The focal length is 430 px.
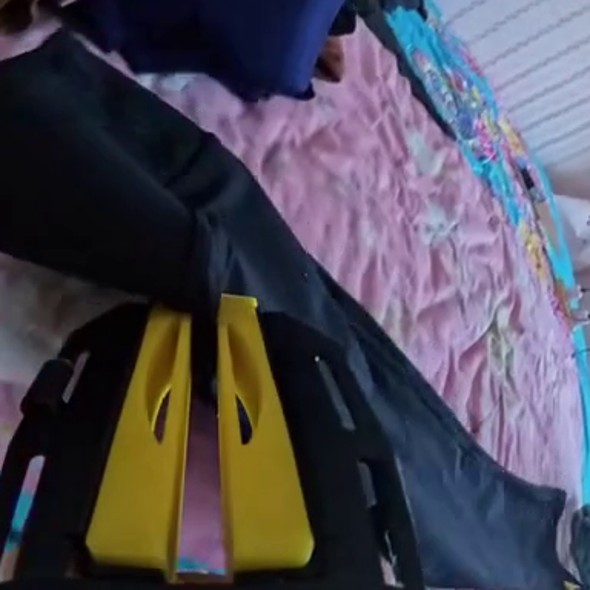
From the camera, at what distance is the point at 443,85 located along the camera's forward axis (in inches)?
44.65

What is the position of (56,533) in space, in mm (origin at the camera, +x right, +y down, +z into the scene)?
(-36, 39, 56)

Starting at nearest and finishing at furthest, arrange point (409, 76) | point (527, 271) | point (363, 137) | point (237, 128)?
1. point (237, 128)
2. point (363, 137)
3. point (409, 76)
4. point (527, 271)

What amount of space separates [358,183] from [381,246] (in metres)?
0.082

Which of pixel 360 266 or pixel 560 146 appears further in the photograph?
pixel 560 146

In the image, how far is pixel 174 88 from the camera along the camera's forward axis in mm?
336

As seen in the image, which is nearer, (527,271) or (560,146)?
(527,271)

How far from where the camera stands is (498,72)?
1.930 metres

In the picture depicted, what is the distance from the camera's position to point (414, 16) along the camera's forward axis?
1.248m

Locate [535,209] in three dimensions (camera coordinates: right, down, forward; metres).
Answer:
(0.958, -0.324, 1.581)

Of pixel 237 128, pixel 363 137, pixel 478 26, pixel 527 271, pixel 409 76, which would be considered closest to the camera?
pixel 237 128

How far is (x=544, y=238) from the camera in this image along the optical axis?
5.107 ft

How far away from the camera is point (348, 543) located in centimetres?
6.4

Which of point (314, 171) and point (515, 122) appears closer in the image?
point (314, 171)

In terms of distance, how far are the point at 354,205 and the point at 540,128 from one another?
219.1cm

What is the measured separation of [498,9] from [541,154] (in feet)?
2.761

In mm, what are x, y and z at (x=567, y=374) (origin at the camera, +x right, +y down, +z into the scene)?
(875, 247, 1245)

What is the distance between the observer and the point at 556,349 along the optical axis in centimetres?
119.8

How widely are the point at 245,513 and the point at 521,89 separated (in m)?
2.484

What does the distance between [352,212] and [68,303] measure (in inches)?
13.17

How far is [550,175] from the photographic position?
2.262 meters

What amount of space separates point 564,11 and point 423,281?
77.71 inches

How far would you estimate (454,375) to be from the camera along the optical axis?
58.1cm
